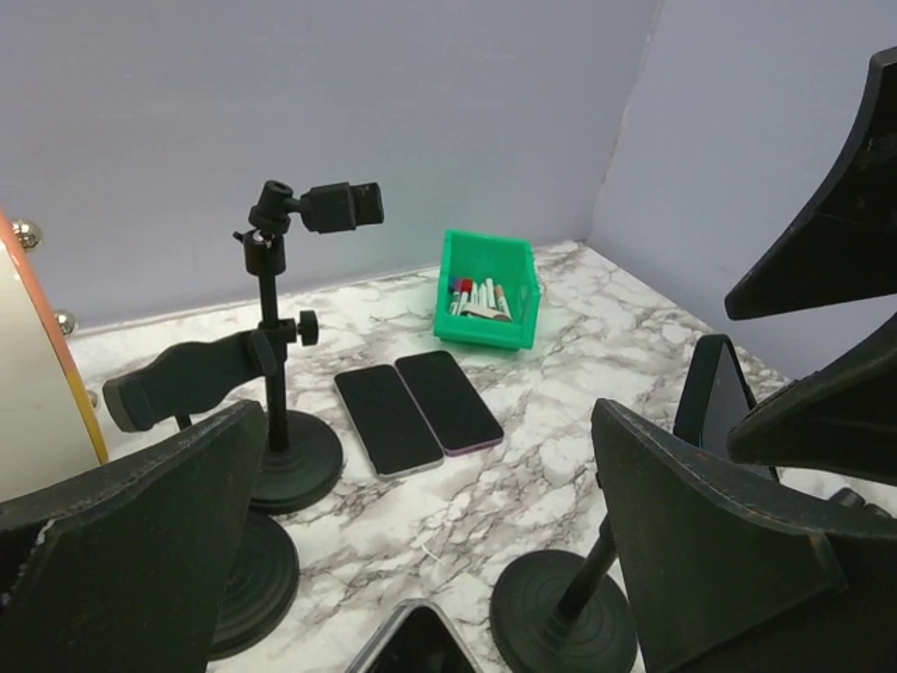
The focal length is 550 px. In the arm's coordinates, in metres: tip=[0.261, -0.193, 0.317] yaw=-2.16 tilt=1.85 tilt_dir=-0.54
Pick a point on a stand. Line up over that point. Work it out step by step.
Stand: at (558, 616)
Where the gripper would land: (389, 656)
Gap right in the picture ≈ 0.126 m
Gap up in the picture ≈ 0.108 m
Picture right, in the arm's axes = (cos(yaw), sin(yaw)) = (cos(-2.16), sin(-2.16)) = (-0.556, -0.831)
Picture up, in the arm's axes = (-sin(yaw), cos(yaw)) = (0.831, -0.556)
Move = gap right * picture right + gap up * picture up = 0.126 * (-0.556, -0.831) + 0.108 * (0.831, -0.556) = (0.020, -0.165) m
Target = tip + move = (0.261, -0.193) + (0.020, -0.165) = (0.281, -0.358) m
Length of the move = sqrt(0.020^2 + (-0.165)^2) = 0.166 m
Lined up before moving (within 0.02 m)? 0.166 >= 0.02, so no
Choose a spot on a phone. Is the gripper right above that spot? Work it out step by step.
Phone: at (456, 412)
Where the gripper would land: (389, 656)
Gap right in the picture ≈ 0.050 m
Gap up in the picture ≈ 0.322 m
Picture right, in the arm's axes = (cos(yaw), sin(yaw)) = (cos(-2.16), sin(-2.16)) = (-0.556, -0.831)
Picture up, in the arm's axes = (-sin(yaw), cos(yaw)) = (0.831, -0.556)
Move = gap right * picture right + gap up * picture up = 0.050 * (-0.556, -0.831) + 0.322 * (0.831, -0.556) = (0.240, -0.221) m
Target = tip + move = (0.261, -0.193) + (0.240, -0.221) = (0.501, -0.414) m
Length of the move = sqrt(0.240^2 + (-0.221)^2) = 0.326 m
Lined up (within 0.02 m)? 0.326 >= 0.02, so no
